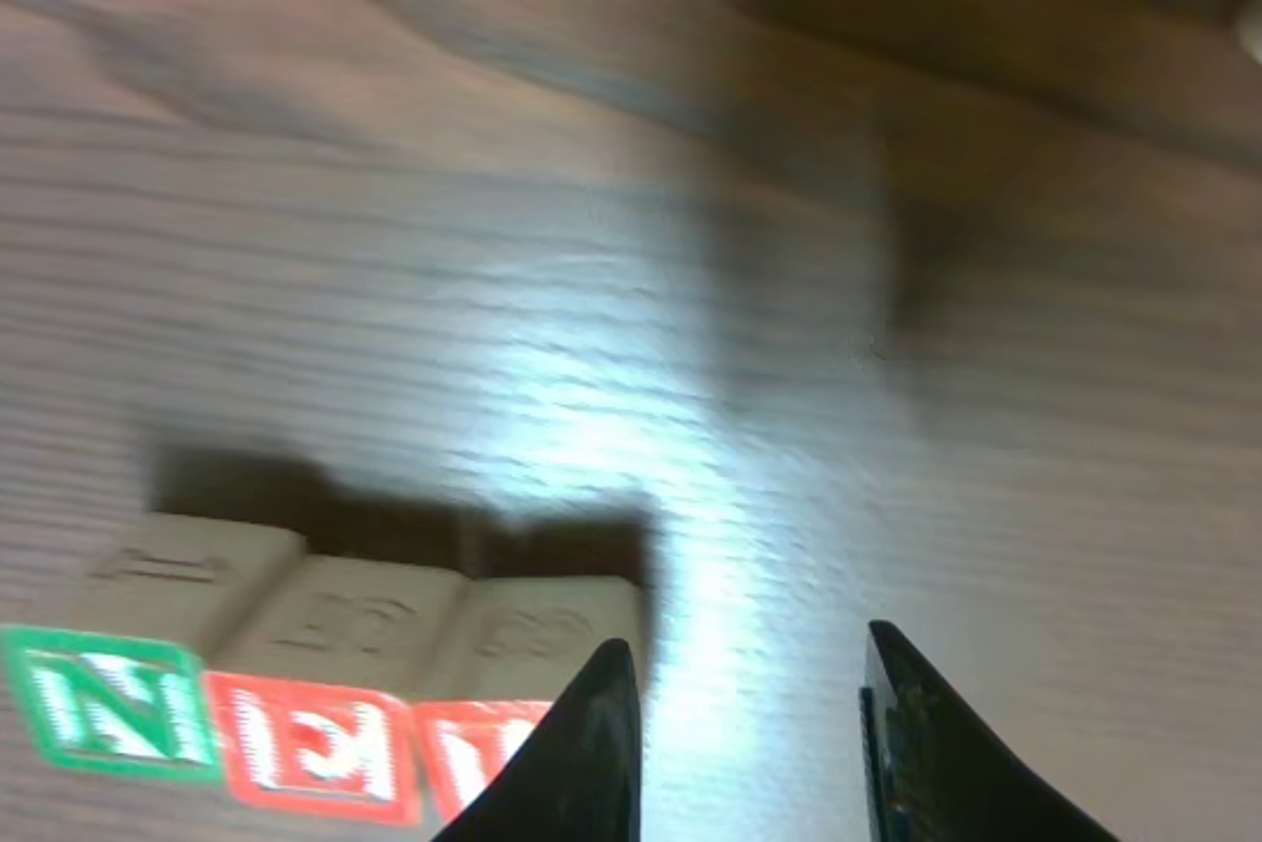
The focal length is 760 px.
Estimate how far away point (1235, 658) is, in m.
0.140
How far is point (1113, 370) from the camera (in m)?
0.118
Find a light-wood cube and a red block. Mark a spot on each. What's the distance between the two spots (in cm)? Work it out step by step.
Light-wood cube: at (349, 627), depth ≈ 12.3 cm
Red block: at (319, 758), depth ≈ 11.8 cm
Difference in the image plane ≈ 2.0 cm
Depth difference = 12.3 - 11.8 = 0.5 cm
Straight-line distance = sqrt(difference in the image plane^2 + depth difference^2) = sqrt(2.0^2 + 0.5^2) = 2.1 cm
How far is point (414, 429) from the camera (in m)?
0.128
